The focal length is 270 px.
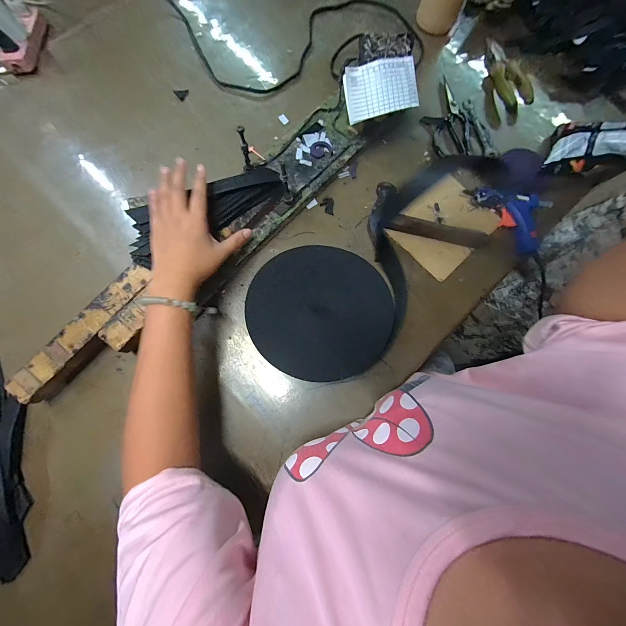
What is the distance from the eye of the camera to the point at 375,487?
205mm

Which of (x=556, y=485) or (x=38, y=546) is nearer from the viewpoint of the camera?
(x=556, y=485)

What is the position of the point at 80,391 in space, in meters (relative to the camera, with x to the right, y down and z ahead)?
(-0.319, 0.108, 0.370)

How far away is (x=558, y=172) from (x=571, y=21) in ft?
1.130

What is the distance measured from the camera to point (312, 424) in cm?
37.9

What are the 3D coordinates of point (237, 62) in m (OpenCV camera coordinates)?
(-0.142, -0.471, 0.508)

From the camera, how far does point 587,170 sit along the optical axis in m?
0.433

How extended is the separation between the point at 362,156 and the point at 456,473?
46.4 centimetres

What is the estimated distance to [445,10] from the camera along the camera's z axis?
0.505 meters

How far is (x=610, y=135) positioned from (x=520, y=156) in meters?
0.105

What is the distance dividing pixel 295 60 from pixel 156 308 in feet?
1.761

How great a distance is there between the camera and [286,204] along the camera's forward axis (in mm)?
414

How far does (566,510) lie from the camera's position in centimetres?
15.2

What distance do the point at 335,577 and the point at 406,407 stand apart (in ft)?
0.463

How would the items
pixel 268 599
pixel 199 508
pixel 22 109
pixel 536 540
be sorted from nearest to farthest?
pixel 536 540, pixel 268 599, pixel 199 508, pixel 22 109

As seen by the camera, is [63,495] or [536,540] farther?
[63,495]

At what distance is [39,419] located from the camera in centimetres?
36.4

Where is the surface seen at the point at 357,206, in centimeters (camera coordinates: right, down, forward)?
(7.3, -17.6, 44.6)

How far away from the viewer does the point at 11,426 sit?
35.3 cm

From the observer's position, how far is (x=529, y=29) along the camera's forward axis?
56.3 cm

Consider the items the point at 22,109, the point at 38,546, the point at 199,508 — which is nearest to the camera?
the point at 199,508

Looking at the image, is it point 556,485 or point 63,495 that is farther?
point 63,495

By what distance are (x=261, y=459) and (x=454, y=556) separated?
0.263m
